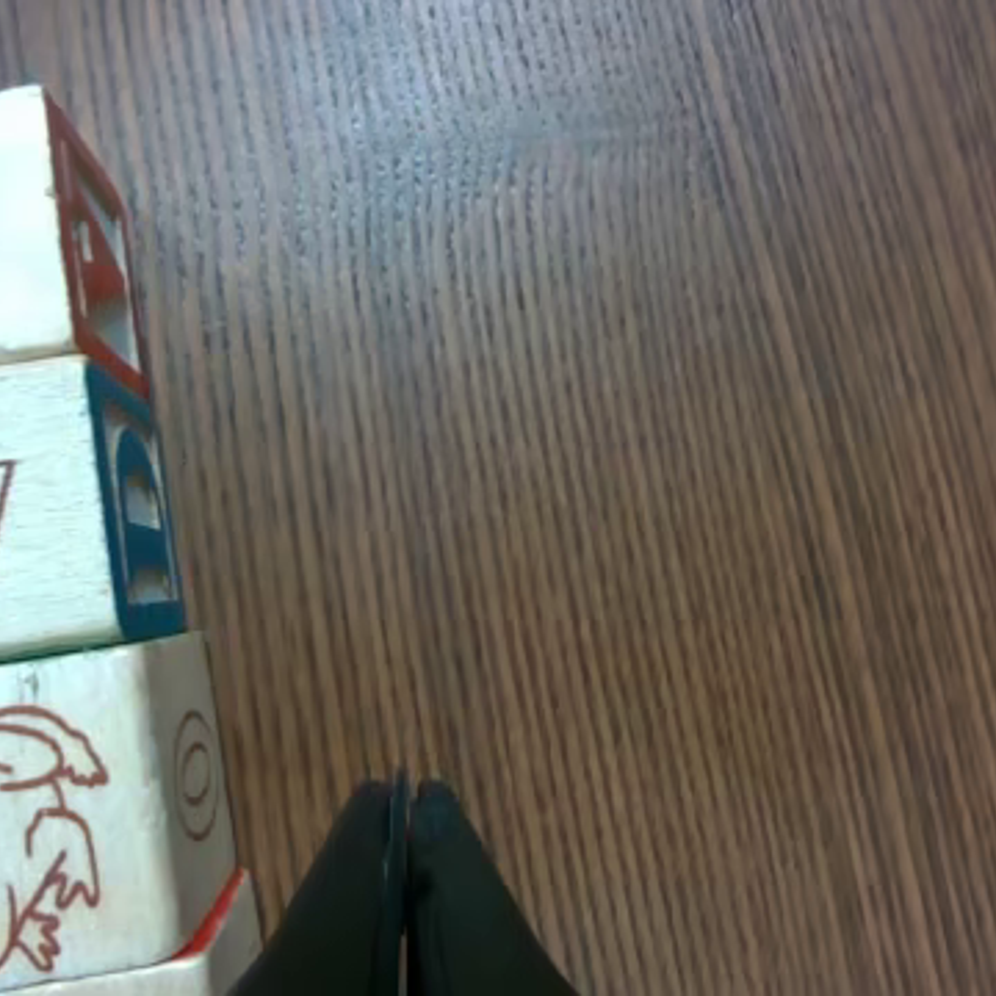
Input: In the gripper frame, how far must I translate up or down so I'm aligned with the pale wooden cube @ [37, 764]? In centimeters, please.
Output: Up by 1.2 cm
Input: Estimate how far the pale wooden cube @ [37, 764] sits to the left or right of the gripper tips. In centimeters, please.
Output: Left by 3.5 cm
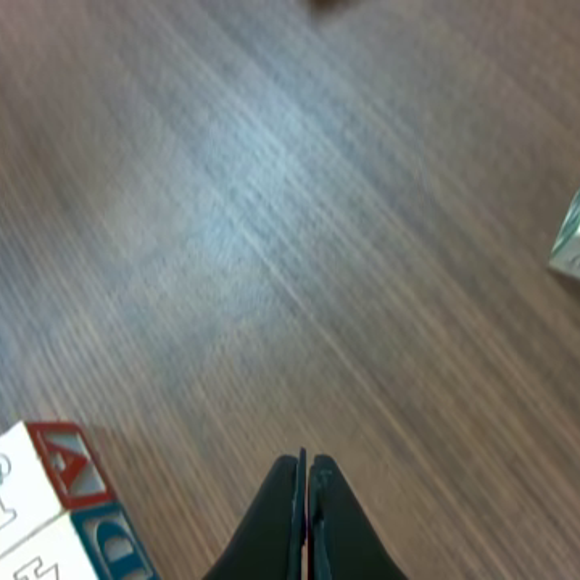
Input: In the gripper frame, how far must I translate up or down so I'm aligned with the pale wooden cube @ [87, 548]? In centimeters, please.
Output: Down by 4.9 cm
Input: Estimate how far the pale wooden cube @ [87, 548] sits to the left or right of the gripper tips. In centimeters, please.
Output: Left by 5.8 cm
